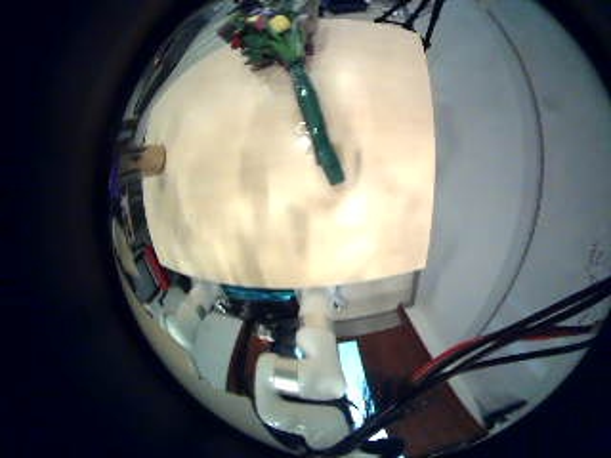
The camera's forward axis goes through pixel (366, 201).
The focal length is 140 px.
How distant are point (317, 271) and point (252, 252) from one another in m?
0.180

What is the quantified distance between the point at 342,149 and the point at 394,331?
1.793m

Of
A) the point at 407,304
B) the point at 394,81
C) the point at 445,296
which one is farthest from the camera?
the point at 407,304

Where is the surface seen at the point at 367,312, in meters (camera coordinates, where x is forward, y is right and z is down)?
(1.322, 0.005, 1.209)

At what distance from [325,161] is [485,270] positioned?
933 millimetres

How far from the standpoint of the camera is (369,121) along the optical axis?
0.299m

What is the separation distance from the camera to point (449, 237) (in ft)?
2.933

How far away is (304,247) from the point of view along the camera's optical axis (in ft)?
1.059

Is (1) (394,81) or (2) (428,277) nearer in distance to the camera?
(1) (394,81)

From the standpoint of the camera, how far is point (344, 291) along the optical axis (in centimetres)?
118.5

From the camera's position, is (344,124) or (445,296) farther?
(445,296)

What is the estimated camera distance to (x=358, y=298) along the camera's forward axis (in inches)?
48.97

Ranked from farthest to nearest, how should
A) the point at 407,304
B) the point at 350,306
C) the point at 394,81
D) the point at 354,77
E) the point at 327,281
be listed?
the point at 407,304, the point at 350,306, the point at 327,281, the point at 394,81, the point at 354,77

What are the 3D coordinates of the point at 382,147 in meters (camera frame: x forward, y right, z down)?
(0.319, 0.036, -0.125)

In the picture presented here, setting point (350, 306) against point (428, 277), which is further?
point (350, 306)

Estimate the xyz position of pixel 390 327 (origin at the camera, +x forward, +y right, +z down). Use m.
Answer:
(1.243, 0.258, 1.390)

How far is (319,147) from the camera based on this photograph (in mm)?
255

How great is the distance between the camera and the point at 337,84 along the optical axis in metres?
0.265

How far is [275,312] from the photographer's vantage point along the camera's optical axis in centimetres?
40.7

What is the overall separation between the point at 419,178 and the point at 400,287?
4.493 ft

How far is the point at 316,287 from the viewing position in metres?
0.386

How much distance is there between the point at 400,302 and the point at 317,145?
1.754m

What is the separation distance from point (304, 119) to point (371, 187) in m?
0.205
